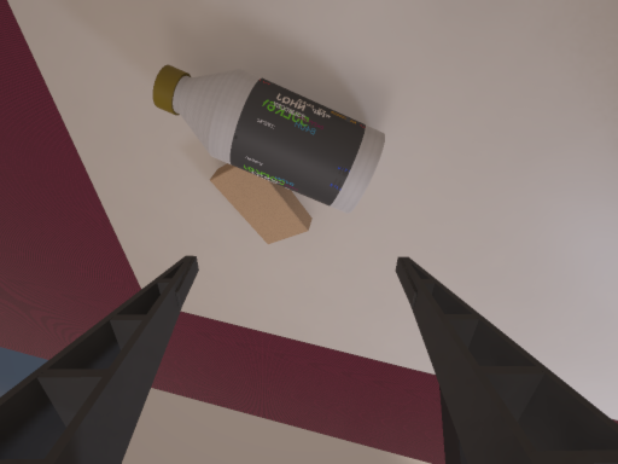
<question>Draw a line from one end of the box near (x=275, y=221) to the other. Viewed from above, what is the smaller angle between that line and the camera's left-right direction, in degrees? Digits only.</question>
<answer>57</answer>
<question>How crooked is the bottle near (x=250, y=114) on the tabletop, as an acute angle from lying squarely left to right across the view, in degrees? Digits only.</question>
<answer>20</answer>
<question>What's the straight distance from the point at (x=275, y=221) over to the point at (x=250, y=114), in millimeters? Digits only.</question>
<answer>127</answer>
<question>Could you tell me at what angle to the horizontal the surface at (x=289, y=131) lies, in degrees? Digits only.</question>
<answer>42</answer>
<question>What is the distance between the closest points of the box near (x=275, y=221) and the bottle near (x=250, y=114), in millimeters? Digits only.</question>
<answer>6</answer>
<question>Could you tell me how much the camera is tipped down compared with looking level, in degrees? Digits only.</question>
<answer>45</answer>
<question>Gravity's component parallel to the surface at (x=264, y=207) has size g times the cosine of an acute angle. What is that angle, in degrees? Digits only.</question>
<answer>90</answer>
